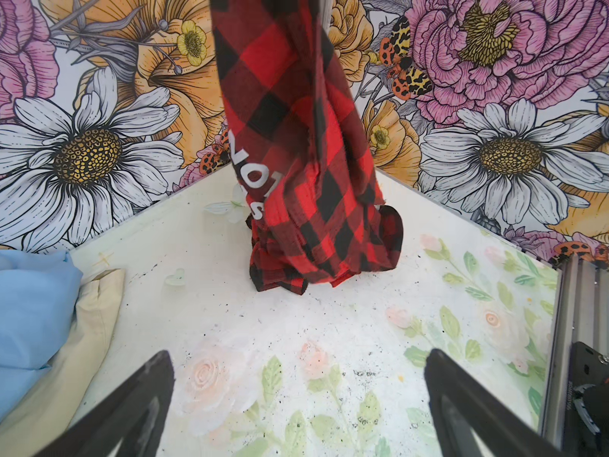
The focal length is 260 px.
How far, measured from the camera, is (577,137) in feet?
1.506

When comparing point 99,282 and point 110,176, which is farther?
point 110,176

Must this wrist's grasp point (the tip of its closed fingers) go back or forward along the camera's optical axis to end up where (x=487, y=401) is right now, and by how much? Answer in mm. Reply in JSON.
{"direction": "back", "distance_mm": 24}

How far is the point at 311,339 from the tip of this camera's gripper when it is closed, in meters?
0.323

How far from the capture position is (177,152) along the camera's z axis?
537 millimetres

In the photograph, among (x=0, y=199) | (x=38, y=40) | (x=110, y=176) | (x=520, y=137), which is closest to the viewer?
(x=38, y=40)

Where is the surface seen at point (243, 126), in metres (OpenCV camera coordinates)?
(-0.054, -0.084, 0.221)

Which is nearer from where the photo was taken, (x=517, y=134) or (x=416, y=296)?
(x=416, y=296)

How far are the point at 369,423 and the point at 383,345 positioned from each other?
0.329ft

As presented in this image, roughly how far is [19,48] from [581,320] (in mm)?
919

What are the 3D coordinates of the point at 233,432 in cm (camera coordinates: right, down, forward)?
(-8.7, 23.4, 32.3)

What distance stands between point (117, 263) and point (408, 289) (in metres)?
0.516

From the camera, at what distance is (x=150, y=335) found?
0.380 m

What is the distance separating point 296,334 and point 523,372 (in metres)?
0.350

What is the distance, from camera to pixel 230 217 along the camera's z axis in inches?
20.94

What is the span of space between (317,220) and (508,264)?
18.97 inches

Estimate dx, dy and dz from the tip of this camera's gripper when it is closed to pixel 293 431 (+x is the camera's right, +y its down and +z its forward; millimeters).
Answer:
(-12, 190, 234)

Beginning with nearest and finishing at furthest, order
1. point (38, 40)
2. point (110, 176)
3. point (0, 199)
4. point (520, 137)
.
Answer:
point (38, 40) → point (0, 199) → point (110, 176) → point (520, 137)

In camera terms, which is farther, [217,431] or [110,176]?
[110,176]

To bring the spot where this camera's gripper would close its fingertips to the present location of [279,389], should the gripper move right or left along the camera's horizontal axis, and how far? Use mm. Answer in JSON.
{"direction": "left", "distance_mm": 32}

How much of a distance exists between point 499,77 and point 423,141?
0.183 meters

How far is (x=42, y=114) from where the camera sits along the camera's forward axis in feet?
1.137

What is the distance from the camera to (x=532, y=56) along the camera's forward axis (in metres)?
0.440

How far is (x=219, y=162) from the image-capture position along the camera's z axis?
645mm

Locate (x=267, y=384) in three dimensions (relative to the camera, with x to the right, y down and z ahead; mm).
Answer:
(-51, 199, 358)

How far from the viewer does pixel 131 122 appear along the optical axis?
43.9 cm

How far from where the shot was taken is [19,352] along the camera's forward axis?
293 mm
